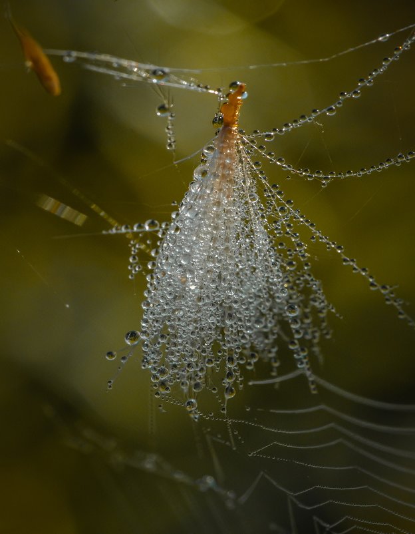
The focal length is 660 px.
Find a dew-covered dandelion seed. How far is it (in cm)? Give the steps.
Location: (228, 277)
Endpoints: (193, 413), (244, 85)
Apparent size = sqrt((244 - 193)^2 + (413 - 85)^2) = 332 px
Physical size: about 1.2 cm
Distance = focal length * physical size / apparent size = 660 * 1.2 / 332 = 2.4 cm
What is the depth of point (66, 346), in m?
0.03
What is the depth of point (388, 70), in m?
0.03
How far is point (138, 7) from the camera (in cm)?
2.9
